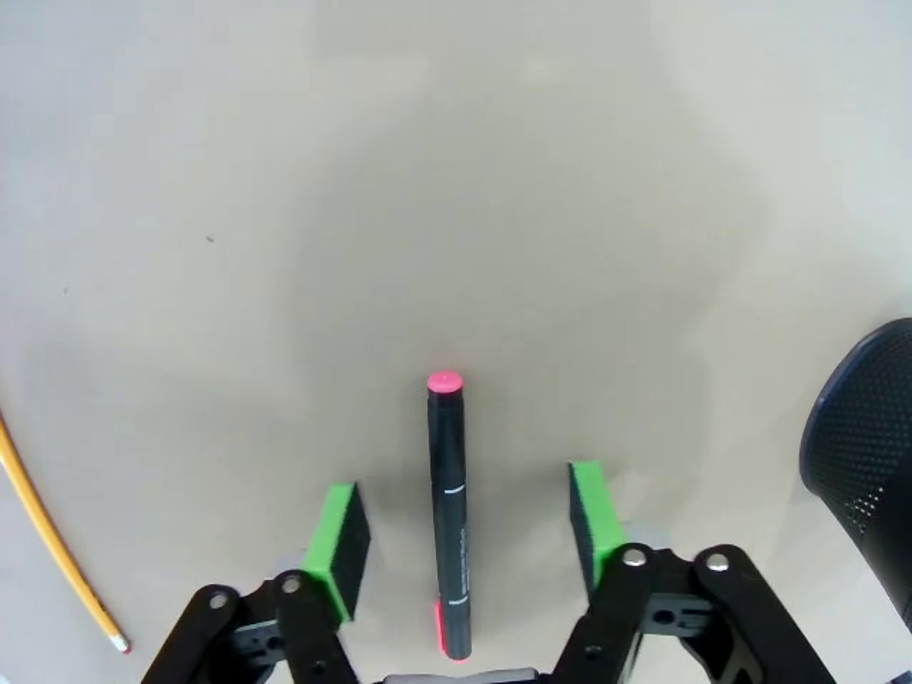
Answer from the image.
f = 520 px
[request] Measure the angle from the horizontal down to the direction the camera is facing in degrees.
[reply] 65
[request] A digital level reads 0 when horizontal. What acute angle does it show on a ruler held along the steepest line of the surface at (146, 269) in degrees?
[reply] 0
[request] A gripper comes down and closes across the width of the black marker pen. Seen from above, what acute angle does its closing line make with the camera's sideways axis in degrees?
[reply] 2
